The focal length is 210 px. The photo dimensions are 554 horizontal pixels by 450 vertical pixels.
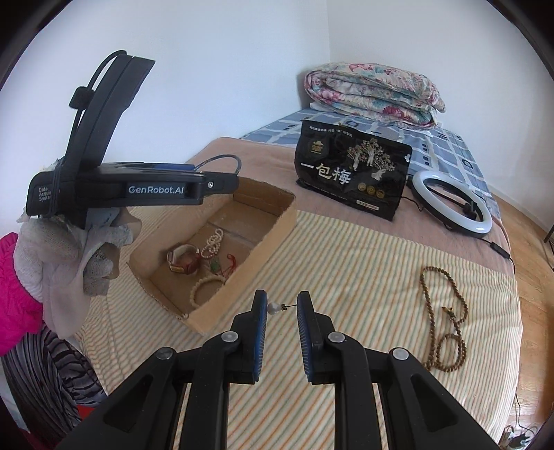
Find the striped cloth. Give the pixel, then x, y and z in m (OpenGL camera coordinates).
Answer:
[346, 263], at (0.104, -0.035, -0.318)

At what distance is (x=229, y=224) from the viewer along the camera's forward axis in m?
0.387

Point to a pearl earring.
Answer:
[274, 307]

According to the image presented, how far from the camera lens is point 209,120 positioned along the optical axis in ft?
2.067

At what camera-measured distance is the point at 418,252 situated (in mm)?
316

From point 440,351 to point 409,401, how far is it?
0.265 metres

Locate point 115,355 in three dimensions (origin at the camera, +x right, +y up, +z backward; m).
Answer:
(-0.257, -0.182, -0.225)

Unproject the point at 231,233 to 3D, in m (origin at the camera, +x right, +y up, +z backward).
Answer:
(-0.084, 0.012, -0.373)

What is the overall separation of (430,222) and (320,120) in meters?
0.747

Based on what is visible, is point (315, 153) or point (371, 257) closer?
point (371, 257)

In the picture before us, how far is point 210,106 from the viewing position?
0.603 m

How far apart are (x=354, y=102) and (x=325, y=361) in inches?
45.93

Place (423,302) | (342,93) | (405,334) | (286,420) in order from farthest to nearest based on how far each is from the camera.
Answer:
(342,93)
(423,302)
(405,334)
(286,420)

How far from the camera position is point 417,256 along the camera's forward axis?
31.2cm

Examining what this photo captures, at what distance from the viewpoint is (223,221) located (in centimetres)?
39.4

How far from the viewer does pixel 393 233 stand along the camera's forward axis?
1.176 ft

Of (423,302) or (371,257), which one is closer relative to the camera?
(423,302)

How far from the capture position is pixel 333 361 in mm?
68

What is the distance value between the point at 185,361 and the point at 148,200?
87 millimetres
